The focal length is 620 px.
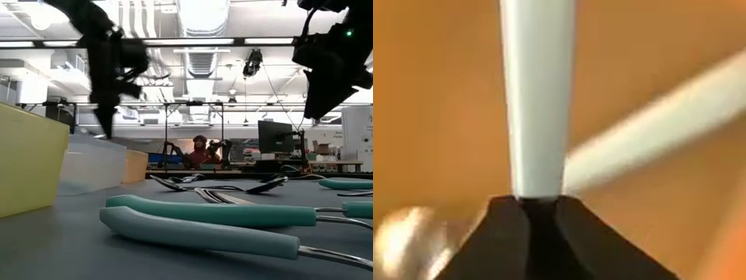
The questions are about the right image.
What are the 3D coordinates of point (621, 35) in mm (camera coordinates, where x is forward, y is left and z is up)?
(192, -19, 32)

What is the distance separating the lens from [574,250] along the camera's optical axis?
0.275ft

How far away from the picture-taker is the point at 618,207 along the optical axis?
206 millimetres

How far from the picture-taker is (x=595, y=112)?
198 millimetres

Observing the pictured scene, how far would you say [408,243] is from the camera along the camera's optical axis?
210 mm

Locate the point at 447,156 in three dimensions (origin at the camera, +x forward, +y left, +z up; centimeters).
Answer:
(20.5, 3.8, -0.5)

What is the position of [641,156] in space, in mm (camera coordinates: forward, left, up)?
(195, -24, -5)

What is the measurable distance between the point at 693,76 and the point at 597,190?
4.7cm

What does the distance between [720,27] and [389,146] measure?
0.11m

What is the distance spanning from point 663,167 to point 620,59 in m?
0.04

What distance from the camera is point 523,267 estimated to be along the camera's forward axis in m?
0.08

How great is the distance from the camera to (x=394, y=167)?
0.21 metres

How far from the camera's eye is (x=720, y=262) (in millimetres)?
207

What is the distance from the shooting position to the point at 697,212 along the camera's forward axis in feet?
0.67

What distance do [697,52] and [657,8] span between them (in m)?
0.02

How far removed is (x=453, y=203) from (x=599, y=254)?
5.22 inches

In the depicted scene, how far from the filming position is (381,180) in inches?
8.19
